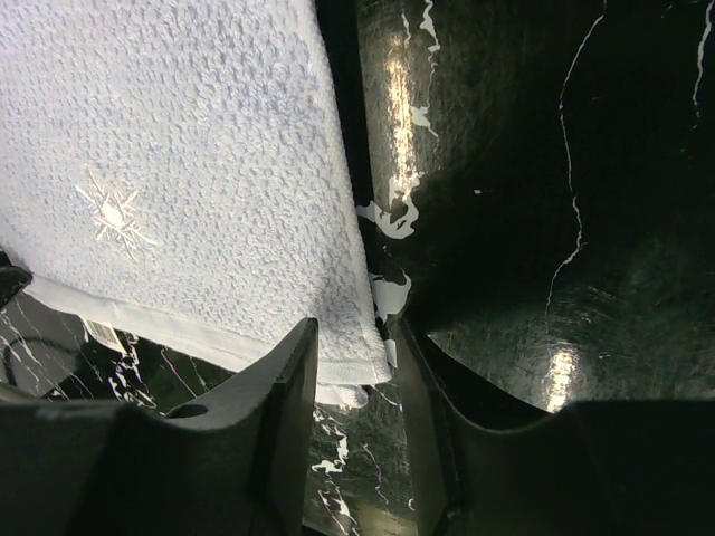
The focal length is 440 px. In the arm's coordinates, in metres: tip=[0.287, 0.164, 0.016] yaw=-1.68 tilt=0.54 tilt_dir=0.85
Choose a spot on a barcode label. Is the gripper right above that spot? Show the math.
Barcode label: pixel (103, 332)
Going straight down, the gripper lands at: (362, 322)
Gap right in the picture ≈ -0.178 m
Gap up in the picture ≈ -0.074 m
Picture right, in the arm's axes = (cos(yaw), sin(yaw)) = (cos(-1.68), sin(-1.68)) = (-0.109, -0.994)
Picture up, in the arm's axes = (-sin(yaw), cos(yaw)) = (0.994, -0.109)
Move = gap right × picture right + gap up × picture up = -0.178 × (-0.109, -0.994) + (-0.074) × (0.994, -0.109) = (-0.054, 0.185) m
New position = tip + move = (0.287, 0.164) + (-0.054, 0.185) = (0.233, 0.349) m
Distance to move = √((-0.054)² + 0.185²) = 0.193 m
Lined up (within 0.02 m)? 0.193 ≥ 0.02, so no
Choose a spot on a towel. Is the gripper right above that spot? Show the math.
Towel: pixel (177, 209)
Going straight down, the gripper lands at: (362, 322)
Gap right in the picture ≈ -0.076 m
Gap up in the picture ≈ 0.029 m
Picture right, in the arm's axes = (cos(yaw), sin(yaw)) = (cos(-1.68), sin(-1.68)) = (-0.109, -0.994)
Picture up, in the arm's axes = (-sin(yaw), cos(yaw)) = (0.994, -0.109)
Move = gap right × picture right + gap up × picture up = -0.076 × (-0.109, -0.994) + 0.029 × (0.994, -0.109) = (0.037, 0.072) m
New position = tip + move = (0.287, 0.164) + (0.037, 0.072) = (0.324, 0.236) m
Distance to move = √(0.037² + 0.072²) = 0.081 m
Lined up (within 0.02 m)? 0.081 ≥ 0.02, so no
